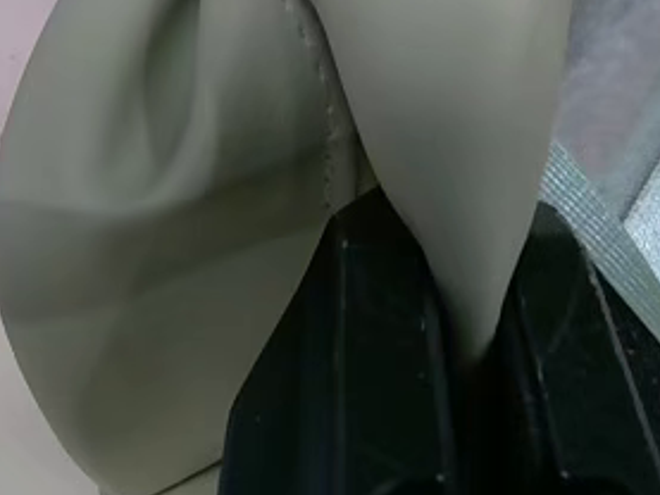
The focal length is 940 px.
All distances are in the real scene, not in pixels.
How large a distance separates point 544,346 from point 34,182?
0.171ft

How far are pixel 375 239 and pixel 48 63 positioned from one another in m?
0.038

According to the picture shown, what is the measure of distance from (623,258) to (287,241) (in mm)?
34

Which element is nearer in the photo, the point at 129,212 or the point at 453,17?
the point at 453,17

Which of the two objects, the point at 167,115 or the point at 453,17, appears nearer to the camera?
the point at 453,17

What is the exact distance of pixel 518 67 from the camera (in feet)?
0.216

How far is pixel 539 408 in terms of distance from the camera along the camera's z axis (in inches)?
2.46

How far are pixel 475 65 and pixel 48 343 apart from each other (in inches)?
2.31

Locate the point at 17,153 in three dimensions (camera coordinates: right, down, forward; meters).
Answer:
(-0.030, -0.009, 0.092)

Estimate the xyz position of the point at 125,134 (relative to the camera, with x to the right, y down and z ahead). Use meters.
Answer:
(-0.020, -0.011, 0.091)

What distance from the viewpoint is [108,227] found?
3.62 inches

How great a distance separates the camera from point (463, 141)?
6.8cm

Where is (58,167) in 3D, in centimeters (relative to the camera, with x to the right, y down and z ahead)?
(-2.6, -0.8, 9.0)

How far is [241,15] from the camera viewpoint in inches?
3.28

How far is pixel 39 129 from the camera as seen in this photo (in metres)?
0.091

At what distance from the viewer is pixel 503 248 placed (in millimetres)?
70

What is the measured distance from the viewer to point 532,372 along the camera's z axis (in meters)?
0.064

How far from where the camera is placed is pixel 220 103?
8.7 centimetres

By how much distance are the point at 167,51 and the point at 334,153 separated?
1.9 cm

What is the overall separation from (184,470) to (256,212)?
4.8 cm

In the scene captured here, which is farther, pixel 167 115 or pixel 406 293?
pixel 167 115
